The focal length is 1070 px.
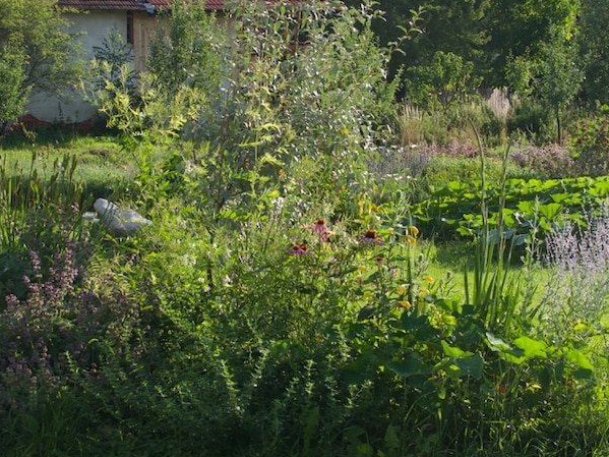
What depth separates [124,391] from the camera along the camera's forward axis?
14.6 feet

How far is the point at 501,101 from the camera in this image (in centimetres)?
2611

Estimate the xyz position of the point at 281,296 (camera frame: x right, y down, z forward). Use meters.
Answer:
(-0.11, 0.31, 4.92)

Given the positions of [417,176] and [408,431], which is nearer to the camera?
[408,431]

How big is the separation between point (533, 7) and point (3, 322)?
122ft

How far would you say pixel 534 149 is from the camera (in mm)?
17702

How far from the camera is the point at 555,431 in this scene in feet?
15.1

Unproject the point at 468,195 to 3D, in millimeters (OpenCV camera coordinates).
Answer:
(1739, -355, 11640)

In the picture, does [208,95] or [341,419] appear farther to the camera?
[208,95]

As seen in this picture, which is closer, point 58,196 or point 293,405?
point 293,405

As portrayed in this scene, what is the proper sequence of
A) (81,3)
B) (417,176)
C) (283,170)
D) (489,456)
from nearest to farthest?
(489,456)
(283,170)
(417,176)
(81,3)

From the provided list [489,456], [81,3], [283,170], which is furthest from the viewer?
[81,3]

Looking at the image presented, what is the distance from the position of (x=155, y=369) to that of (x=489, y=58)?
34.6 meters

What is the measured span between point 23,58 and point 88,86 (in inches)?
85.8

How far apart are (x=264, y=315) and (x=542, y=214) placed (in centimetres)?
589

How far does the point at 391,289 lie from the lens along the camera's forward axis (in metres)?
5.05

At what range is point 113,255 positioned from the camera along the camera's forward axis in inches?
229

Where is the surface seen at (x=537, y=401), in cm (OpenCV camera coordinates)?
(97, 72, 466)

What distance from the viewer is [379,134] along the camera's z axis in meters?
7.27

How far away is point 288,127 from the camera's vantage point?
600cm

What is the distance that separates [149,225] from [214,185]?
22.3 inches

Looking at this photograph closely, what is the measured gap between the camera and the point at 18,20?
963 inches

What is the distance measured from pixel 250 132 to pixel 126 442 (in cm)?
217
